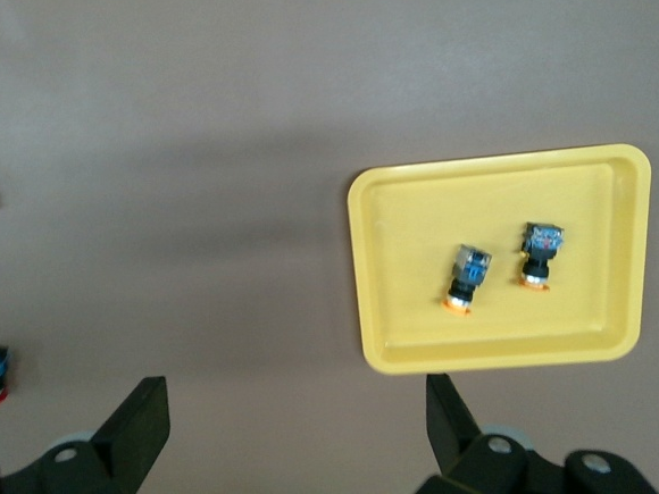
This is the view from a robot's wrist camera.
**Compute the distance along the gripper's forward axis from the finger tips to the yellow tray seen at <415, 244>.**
Looks like 38.2 cm.

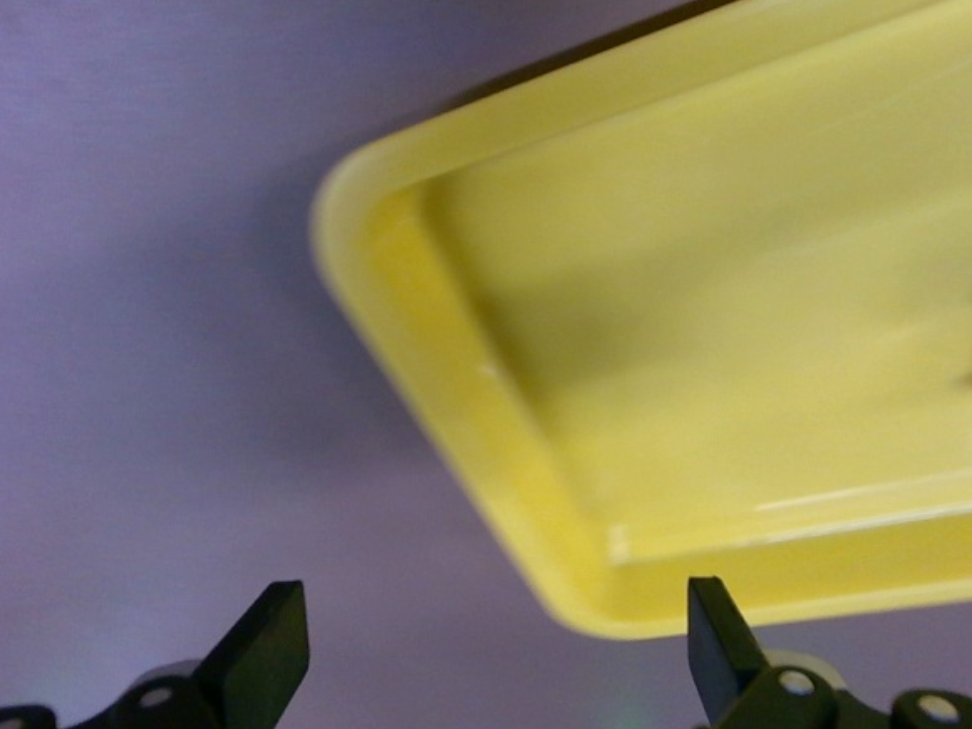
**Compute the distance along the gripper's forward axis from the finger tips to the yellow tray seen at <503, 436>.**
Looks like 9.7 cm.

